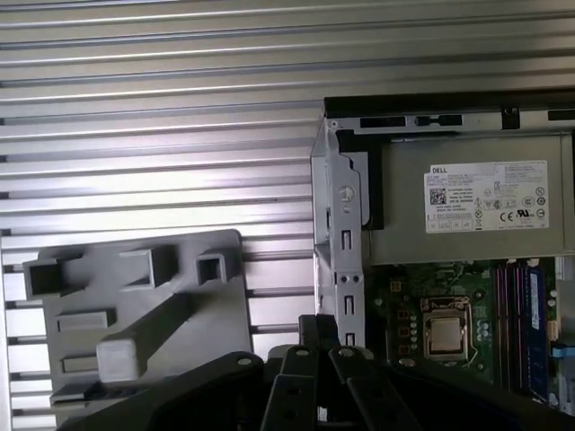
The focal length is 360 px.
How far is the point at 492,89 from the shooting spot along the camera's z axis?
0.365 metres

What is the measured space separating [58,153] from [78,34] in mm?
129

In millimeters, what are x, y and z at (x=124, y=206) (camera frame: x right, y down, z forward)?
(-176, -13, 380)

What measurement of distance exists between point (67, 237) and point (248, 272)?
20.1 centimetres

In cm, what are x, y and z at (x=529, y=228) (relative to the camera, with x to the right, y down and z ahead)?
(15.1, 0.6, 22.0)

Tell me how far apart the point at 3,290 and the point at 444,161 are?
457 millimetres

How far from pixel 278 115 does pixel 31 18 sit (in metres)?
0.284

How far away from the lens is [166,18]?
0.371m

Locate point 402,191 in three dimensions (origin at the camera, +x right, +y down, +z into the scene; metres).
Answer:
(0.071, -0.017, 0.220)

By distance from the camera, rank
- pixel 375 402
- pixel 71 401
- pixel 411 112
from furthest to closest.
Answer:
pixel 71 401 > pixel 411 112 > pixel 375 402

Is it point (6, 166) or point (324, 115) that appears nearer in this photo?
point (324, 115)

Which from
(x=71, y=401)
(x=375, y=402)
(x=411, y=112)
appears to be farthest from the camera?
(x=71, y=401)

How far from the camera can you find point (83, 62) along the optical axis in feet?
1.233

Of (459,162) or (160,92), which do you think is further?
(160,92)

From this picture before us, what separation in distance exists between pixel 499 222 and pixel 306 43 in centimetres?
26.2

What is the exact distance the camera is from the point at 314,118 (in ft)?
1.219

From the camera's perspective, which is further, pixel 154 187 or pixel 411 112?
pixel 154 187

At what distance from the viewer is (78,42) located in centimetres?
37.5

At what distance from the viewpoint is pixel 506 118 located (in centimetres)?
20.9

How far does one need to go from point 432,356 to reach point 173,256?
288mm

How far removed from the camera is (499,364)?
363 millimetres

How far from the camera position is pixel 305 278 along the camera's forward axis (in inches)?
14.88

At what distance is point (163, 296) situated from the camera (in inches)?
14.71
